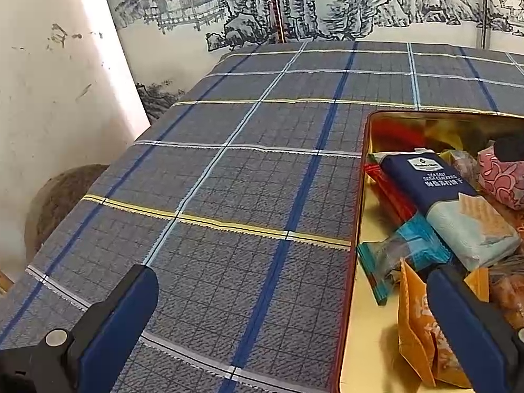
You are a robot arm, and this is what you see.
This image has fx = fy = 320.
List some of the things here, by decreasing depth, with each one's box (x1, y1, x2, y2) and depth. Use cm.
1. brown round stool: [24, 164, 107, 262], 70.5 cm
2. red snack packet: [364, 164, 417, 228], 24.0 cm
3. clear plastic snack packet: [439, 149, 480, 190], 23.8 cm
4. clear plastic snack packet: [357, 212, 452, 306], 18.4 cm
5. clear plastic snack packet: [373, 149, 520, 271], 16.7 cm
6. orange snack packet: [398, 261, 489, 389], 12.9 cm

